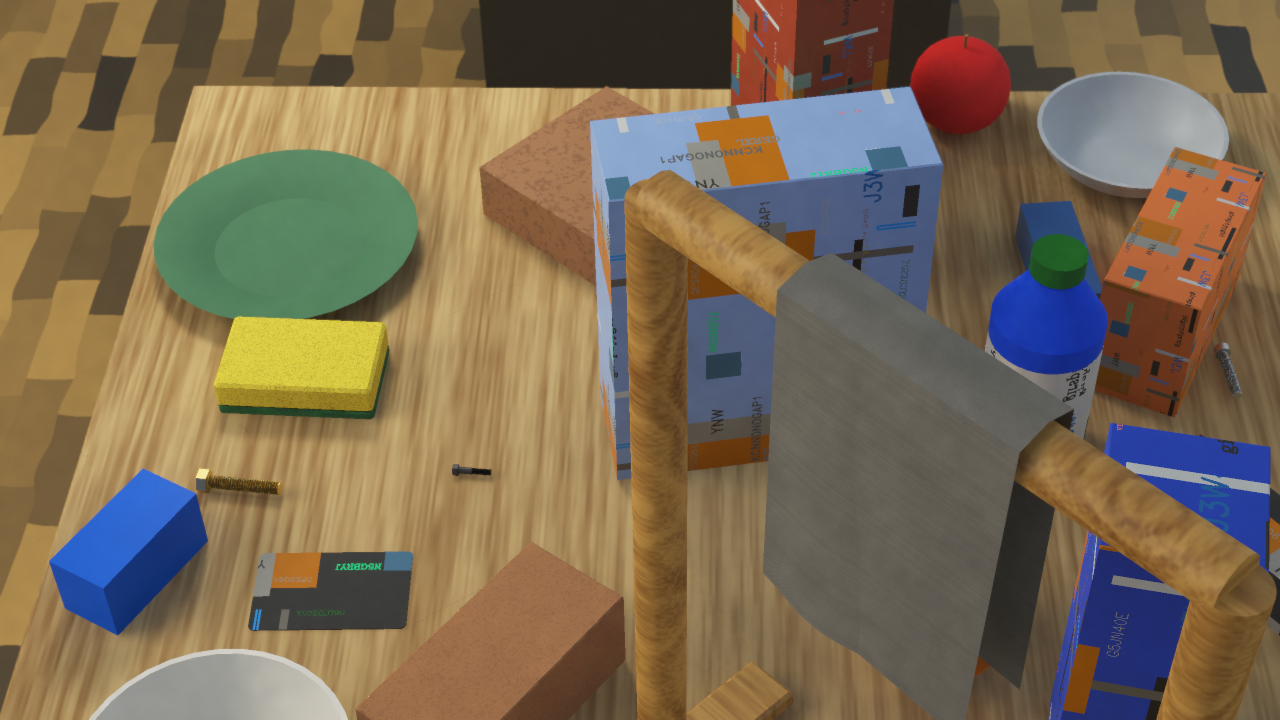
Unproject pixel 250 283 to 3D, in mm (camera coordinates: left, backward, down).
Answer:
(249, -1288, -49)

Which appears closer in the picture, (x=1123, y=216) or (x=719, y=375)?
(x=719, y=375)

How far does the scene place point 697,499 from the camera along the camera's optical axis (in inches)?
45.58

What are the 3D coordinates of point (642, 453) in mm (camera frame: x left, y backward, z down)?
(-1, -839, 39)

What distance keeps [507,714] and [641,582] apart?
5.19 inches

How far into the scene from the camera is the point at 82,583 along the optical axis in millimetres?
1074

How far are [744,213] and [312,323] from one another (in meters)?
0.321

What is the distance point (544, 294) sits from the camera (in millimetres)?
1283

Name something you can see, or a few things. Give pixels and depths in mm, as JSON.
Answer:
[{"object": "box", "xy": [1175, 278], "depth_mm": 1155}, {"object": "block", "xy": [129, 551], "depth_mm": 1083}]

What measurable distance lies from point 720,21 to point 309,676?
1670 mm

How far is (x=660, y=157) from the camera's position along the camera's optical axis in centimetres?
104.5

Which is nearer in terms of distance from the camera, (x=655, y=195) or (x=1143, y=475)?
(x=655, y=195)

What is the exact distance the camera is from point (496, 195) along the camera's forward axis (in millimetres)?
1314

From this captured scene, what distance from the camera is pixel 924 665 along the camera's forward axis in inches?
29.27

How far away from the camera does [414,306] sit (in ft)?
4.188

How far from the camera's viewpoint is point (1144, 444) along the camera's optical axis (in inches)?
35.30

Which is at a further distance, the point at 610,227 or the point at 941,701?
the point at 610,227

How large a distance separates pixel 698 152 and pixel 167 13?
2.130 m
